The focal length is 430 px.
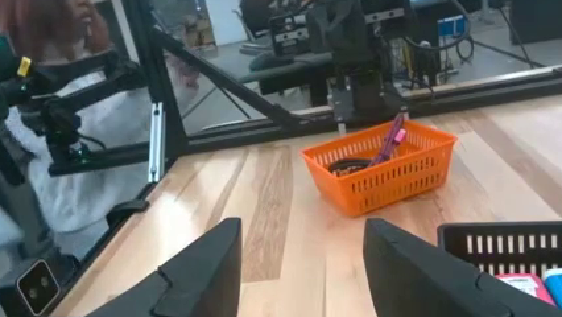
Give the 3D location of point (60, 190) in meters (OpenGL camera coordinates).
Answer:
(-0.453, -0.066, -0.852)

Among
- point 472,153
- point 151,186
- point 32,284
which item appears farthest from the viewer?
point 151,186

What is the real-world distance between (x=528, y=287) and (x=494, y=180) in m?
0.232

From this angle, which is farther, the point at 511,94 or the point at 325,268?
the point at 511,94

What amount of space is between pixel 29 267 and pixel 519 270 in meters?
0.430

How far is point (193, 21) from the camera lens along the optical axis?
3751mm

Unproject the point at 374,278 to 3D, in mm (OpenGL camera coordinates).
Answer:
(21, -28, -99)

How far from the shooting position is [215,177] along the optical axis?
67.5cm

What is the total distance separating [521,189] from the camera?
1.522 feet

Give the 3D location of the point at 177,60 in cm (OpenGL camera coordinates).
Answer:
(-19.5, 18.5, -79.4)

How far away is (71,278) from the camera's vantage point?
1.540 ft

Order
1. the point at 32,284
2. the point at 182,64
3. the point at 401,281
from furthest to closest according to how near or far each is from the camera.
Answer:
the point at 182,64, the point at 32,284, the point at 401,281

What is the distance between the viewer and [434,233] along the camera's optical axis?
1.386ft

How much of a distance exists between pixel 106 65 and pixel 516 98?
70.8 centimetres

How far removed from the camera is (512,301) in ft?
0.213

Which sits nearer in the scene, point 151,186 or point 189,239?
point 189,239

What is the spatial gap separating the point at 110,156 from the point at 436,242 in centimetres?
66.6

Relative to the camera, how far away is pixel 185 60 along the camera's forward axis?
747mm

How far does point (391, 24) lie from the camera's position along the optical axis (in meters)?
0.560

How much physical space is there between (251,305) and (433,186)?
0.834 feet

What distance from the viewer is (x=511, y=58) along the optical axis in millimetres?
3517

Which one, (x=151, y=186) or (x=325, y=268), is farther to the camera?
(x=151, y=186)

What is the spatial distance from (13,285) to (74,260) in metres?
0.118
